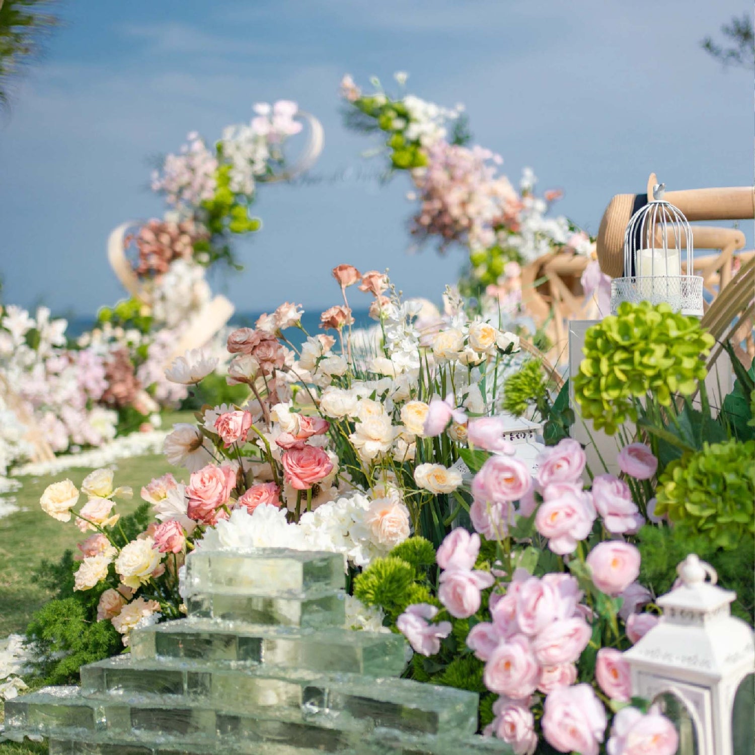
Going straight from the surface at column 608, row 506 to the cream rose seen at column 137, row 562 covers 0.79 meters.
The pink ranunculus seen at column 564, row 516 sits 1.24 meters from the camera.
Out of the green hydrangea seen at column 638, row 362 and the cream rose seen at column 137, row 562, closest to the camera is the green hydrangea.
The distance between the lens and the surface at column 608, row 506 is 1.29 meters.
Measured from the camera, the surface at column 729, row 320 is 1.39 meters away.
Of the surface at column 413, row 377 and the surface at column 520, row 480, the lower depth value goes to the surface at column 520, row 480.
